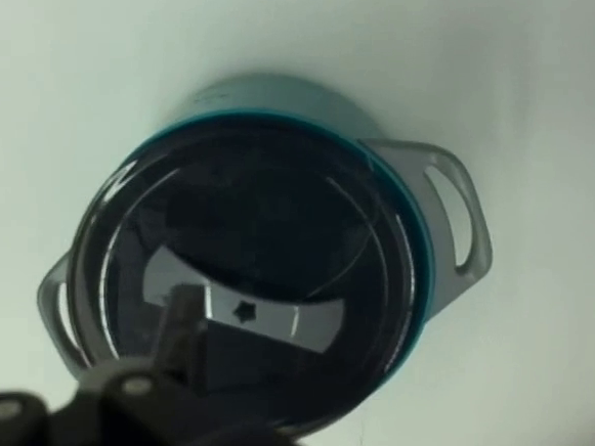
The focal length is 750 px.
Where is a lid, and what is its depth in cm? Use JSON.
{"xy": [250, 208], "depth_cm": 22.9}
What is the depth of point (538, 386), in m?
0.34
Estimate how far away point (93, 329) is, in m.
0.24
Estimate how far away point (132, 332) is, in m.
0.24
